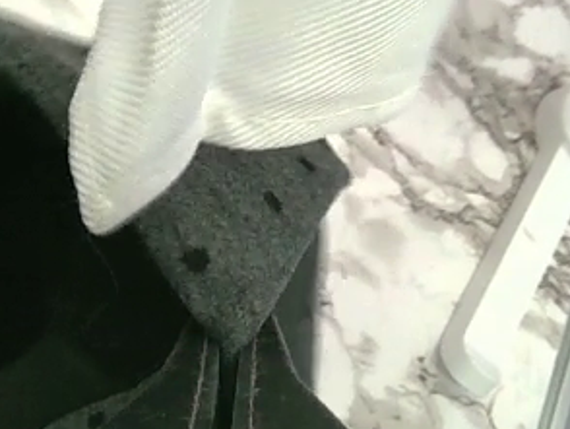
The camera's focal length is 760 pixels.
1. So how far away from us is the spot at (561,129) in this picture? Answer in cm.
46.3
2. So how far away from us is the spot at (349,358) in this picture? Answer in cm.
40.4
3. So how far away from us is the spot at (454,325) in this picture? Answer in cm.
42.5
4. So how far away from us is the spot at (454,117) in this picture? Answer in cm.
45.8
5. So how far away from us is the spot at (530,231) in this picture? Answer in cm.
44.2
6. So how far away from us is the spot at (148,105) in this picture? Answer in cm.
10.5
